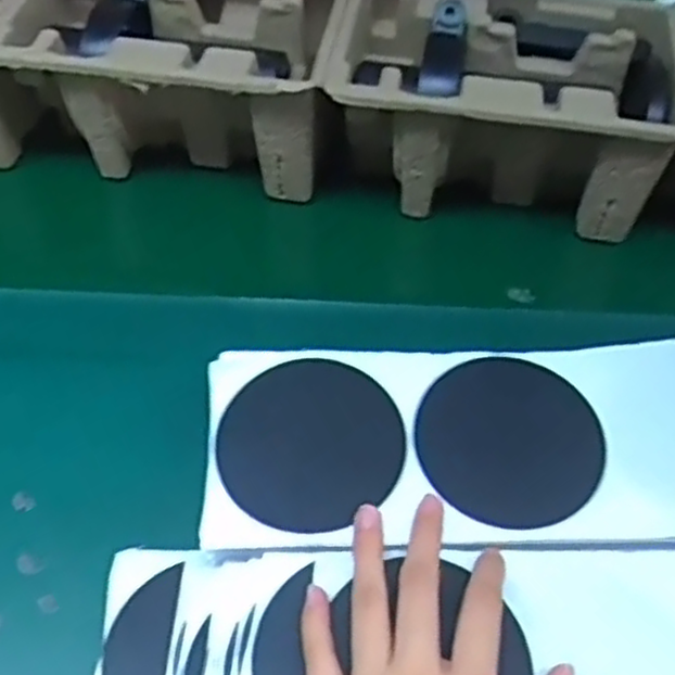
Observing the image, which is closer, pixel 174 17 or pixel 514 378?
pixel 514 378

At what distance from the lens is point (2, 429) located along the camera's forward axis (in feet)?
1.510

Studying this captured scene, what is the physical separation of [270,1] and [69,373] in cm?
29.3

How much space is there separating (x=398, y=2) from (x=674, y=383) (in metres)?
0.331

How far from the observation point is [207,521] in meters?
0.387

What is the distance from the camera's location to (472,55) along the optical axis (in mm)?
552

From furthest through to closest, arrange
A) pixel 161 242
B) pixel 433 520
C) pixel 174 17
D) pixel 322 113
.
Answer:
1. pixel 161 242
2. pixel 174 17
3. pixel 322 113
4. pixel 433 520

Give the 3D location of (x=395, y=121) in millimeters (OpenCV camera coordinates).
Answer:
(37, -139, 512)

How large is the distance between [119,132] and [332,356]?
246mm

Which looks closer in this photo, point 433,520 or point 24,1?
point 433,520

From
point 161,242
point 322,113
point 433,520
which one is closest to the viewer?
point 433,520

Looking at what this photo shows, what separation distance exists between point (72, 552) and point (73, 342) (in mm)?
132

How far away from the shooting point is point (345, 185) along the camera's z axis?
0.574 meters

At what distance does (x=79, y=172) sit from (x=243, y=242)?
0.142m

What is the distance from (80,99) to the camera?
540 mm

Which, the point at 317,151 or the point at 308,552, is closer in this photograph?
the point at 308,552

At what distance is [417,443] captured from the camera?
1.328 ft

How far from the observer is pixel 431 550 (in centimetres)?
35.8

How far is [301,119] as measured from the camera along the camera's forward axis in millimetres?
512

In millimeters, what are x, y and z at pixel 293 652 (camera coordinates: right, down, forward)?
(-20, 140, 357)

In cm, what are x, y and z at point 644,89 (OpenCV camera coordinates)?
(20.2, -16.3, 52.3)

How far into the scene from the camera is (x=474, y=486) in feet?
1.273

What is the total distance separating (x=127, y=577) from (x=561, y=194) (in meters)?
0.375
